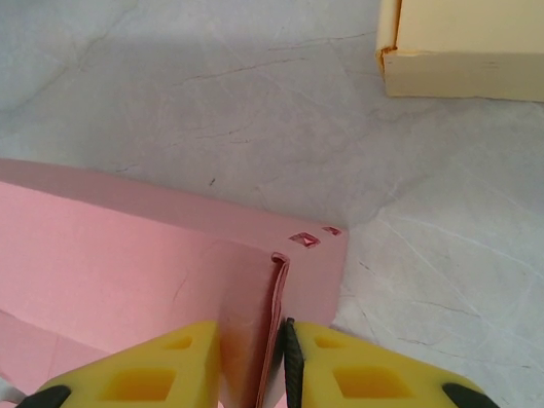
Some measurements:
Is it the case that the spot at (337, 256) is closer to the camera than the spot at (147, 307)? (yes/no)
no

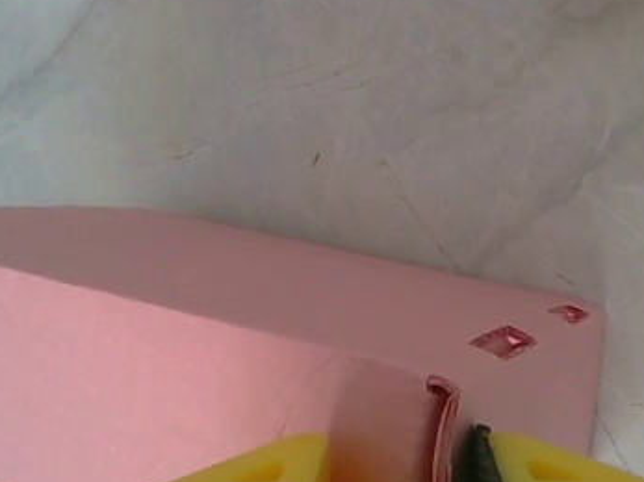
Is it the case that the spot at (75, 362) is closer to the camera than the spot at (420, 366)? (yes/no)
no

